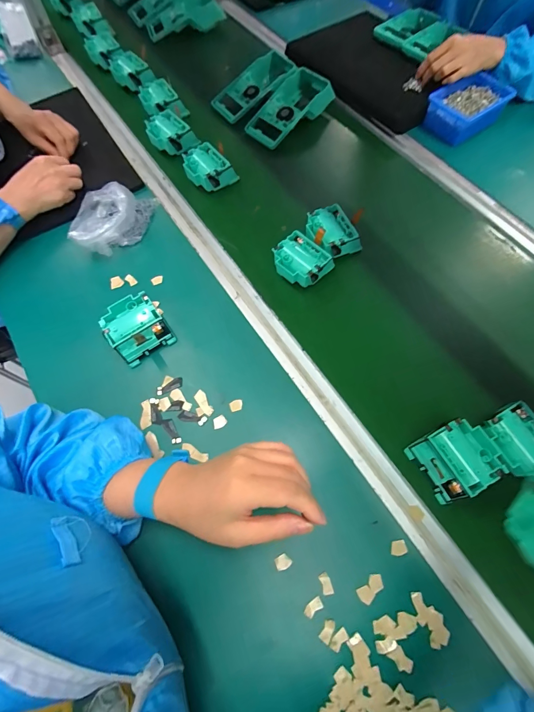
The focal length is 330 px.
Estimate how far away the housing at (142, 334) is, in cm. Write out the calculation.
Opposite edges: (117, 301), (149, 354)
True size ≈ 8.6 cm
Size in the image = √((149 - 117)² + (354 - 301)²) = 62 px
Depth = focal length · true size / size in the image = 330 · 8.6 / 62 = 45.8 cm
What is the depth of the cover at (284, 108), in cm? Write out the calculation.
Opposite edges: (320, 76), (260, 143)
True size ≈ 18.1 cm
Size in the image = √((320 - 260)² + (143 - 76)²) = 90 px
Depth = focal length · true size / size in the image = 330 · 18.1 / 90 = 66.4 cm
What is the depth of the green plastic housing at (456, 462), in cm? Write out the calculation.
Opposite edges: (434, 431), (478, 494)
True size ≈ 9.0 cm
Size in the image = √((478 - 434)² + (494 - 431)²) = 77 px
Depth = focal length · true size / size in the image = 330 · 9.0 / 77 = 38.6 cm
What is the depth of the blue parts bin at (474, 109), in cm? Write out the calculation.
Opposite edges: (426, 130), (502, 83)
True size ≈ 17.4 cm
Size in the image = √((502 - 426)² + (130 - 83)²) = 89 px
Depth = focal length · true size / size in the image = 330 · 17.4 / 89 = 64.5 cm
